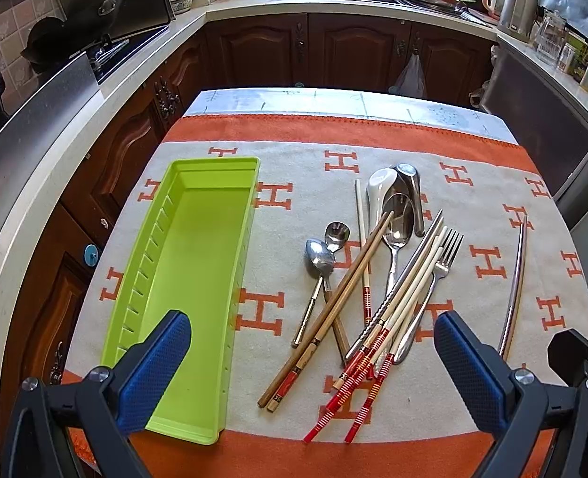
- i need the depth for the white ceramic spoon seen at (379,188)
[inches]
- 13 inches.
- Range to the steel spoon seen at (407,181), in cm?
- 34 centimetres.
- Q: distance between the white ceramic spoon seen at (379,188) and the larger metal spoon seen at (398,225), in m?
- 0.05 metres.
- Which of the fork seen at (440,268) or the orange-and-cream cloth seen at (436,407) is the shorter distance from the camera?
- The orange-and-cream cloth.
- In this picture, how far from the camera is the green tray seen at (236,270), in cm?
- 25 centimetres.
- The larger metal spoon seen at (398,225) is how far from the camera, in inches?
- 12 inches.
